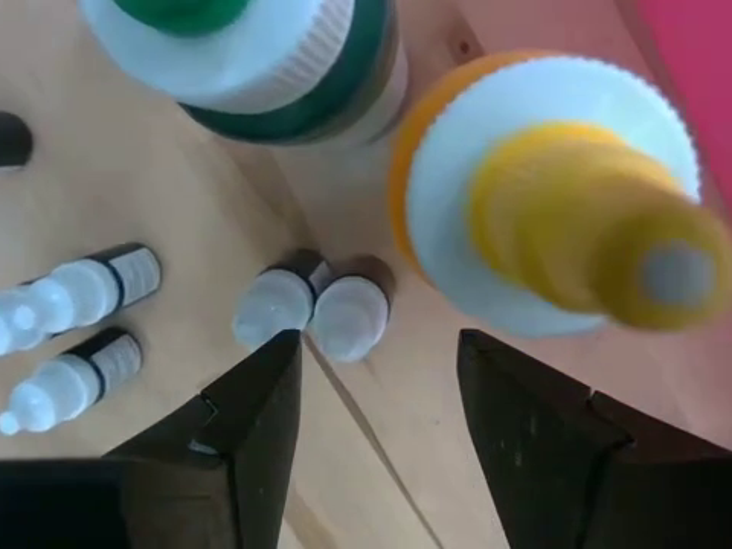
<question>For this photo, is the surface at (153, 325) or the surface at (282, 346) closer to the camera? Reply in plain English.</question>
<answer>It's the surface at (282, 346).</answer>
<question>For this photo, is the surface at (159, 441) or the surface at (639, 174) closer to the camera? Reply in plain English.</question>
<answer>It's the surface at (639, 174).</answer>
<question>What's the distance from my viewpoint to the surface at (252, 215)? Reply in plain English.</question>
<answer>Roughly 15.0 cm.</answer>
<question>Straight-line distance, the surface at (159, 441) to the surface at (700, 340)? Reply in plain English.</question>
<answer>They're about 14.4 cm apart.</answer>
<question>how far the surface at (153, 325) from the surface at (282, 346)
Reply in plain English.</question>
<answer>About 8.9 cm, straight-line.</answer>
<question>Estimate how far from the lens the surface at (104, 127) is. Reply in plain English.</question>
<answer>About 14.9 cm.</answer>
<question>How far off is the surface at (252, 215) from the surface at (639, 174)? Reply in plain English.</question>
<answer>Best guess: 13.1 cm.</answer>
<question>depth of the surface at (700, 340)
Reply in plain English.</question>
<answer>14.1 cm, roughly.</answer>
